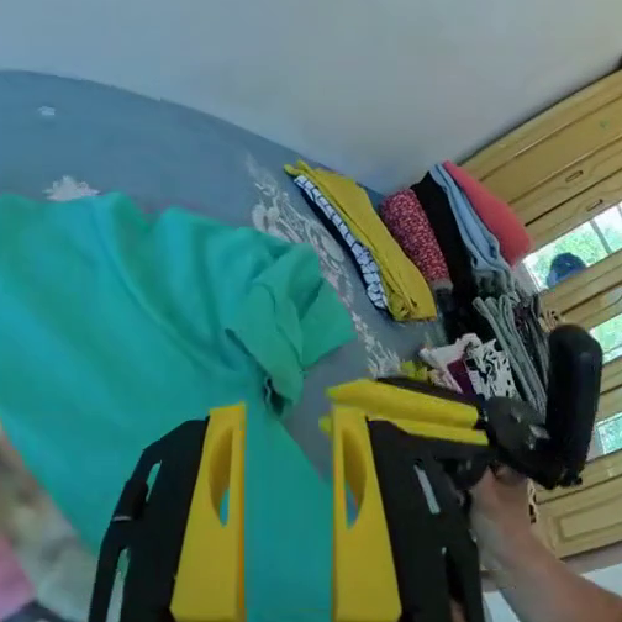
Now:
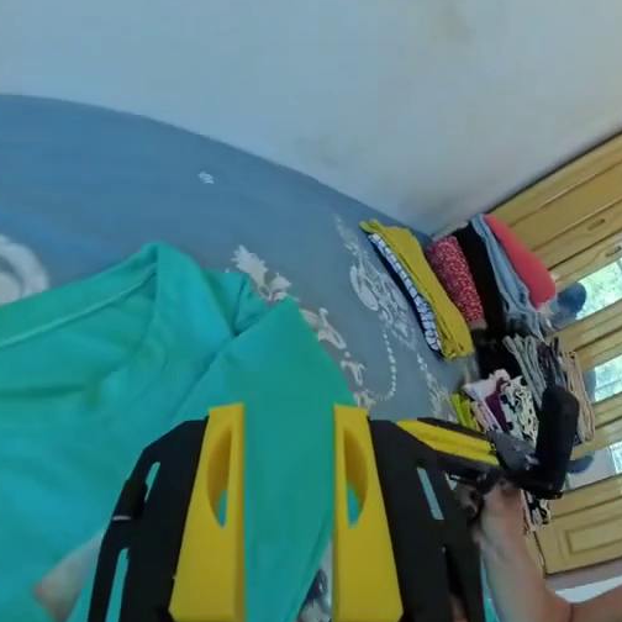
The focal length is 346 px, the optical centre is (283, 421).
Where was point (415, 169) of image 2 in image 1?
[356, 112]
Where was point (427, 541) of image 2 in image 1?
on the gripper
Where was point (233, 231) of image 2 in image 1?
[63, 161]
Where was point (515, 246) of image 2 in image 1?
[482, 197]
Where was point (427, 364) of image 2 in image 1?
[368, 324]
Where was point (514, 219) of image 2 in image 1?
[484, 172]
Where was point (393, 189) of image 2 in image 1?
[332, 136]
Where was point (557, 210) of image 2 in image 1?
[529, 164]
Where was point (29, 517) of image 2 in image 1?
out of view
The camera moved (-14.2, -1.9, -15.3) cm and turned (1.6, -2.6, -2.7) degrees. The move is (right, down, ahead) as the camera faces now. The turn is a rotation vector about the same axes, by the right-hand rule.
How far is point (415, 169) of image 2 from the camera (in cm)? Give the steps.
Same point in image 1: (356, 112)
Lens distortion: too large to triangulate
Estimated depth ~ 86.6 cm
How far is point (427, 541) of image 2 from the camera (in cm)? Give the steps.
Same point in image 1: it moves with the camera, so can't triangulate
Estimated depth ~ 7.5 cm
